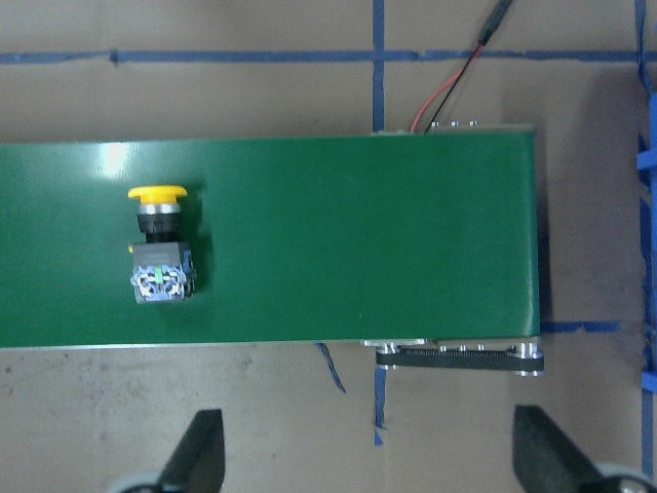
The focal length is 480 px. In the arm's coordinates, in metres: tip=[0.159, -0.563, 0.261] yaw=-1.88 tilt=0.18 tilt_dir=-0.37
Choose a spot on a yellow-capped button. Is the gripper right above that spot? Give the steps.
Yellow-capped button: at (158, 194)
Where the gripper would land: (345, 341)
Gap right in the image ≈ -0.131 m
Gap up in the image ≈ 0.109 m
Image right, in the arm's axes = (cos(yaw), sin(yaw)) = (cos(-1.88), sin(-1.88)) = (-0.304, -0.953)
Image up, in the arm's axes = (-sin(yaw), cos(yaw)) = (0.953, -0.304)
Move = gap right × image right + gap up × image up = -0.131 × (-0.304, -0.953) + 0.109 × (0.953, -0.304) = (0.144, 0.092) m
Goal = tip + move = (0.159, -0.563) + (0.144, 0.092) = (0.303, -0.471) m
Length of the move = √(0.144² + 0.092²) = 0.171 m
Lined up (within 0.02 m)? 0.171 ≥ 0.02, so no
